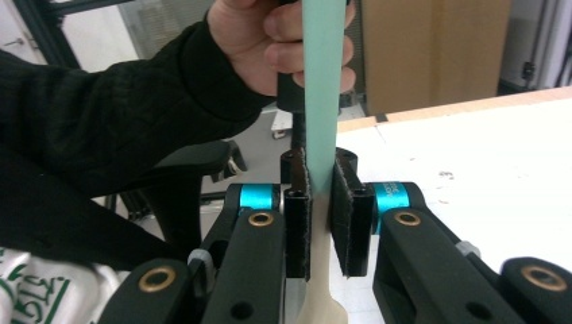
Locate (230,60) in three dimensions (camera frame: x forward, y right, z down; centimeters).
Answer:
(23.0, -4.4, -8.0)

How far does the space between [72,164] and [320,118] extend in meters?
0.313

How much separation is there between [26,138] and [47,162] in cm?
2.9

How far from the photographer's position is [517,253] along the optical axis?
24.2 centimetres

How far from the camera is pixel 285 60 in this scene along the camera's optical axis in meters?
0.188

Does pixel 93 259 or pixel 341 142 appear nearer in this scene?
pixel 93 259

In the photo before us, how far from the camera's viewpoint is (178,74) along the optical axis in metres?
0.252

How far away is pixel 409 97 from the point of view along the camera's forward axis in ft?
5.844

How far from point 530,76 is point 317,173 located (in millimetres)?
2290

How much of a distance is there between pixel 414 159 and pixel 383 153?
4.5 cm

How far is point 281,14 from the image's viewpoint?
17.2cm

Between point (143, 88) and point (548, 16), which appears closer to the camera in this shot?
point (143, 88)

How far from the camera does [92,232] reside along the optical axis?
1.026 feet

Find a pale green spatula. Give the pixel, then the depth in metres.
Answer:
[321, 81], 0.085 metres

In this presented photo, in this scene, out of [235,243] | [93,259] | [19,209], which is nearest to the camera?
[235,243]

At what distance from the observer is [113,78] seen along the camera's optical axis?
0.286 m

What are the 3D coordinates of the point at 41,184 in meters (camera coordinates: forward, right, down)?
(0.283, -0.239, 0.022)

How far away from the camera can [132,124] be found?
28.6 cm
